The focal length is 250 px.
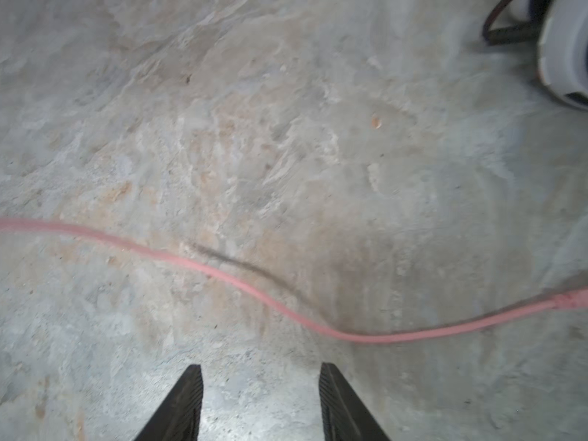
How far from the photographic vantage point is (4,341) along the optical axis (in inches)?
7.15

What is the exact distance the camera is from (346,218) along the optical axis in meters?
0.19

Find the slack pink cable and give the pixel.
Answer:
(225, 277)

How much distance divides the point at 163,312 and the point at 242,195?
0.350 feet

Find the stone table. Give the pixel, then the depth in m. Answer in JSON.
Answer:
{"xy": [72, 114], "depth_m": 0.242}

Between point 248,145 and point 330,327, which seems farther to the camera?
point 248,145

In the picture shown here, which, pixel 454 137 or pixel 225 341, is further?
pixel 454 137

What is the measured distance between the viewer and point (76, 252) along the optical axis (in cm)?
19.8

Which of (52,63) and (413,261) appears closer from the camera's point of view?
(413,261)

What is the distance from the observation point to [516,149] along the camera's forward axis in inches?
7.48

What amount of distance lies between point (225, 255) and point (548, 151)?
22.4 cm

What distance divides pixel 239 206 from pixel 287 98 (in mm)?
97

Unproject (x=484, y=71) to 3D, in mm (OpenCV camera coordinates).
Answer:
(134, -100, 208)

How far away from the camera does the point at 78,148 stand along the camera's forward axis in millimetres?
229

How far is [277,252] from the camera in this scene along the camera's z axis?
0.603ft

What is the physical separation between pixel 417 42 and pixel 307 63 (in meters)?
0.09

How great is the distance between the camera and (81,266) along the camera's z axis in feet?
0.64

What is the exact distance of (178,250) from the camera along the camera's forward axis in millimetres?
191

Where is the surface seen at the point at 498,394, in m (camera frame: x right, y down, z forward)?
(0.113, 0.092, 0.152)
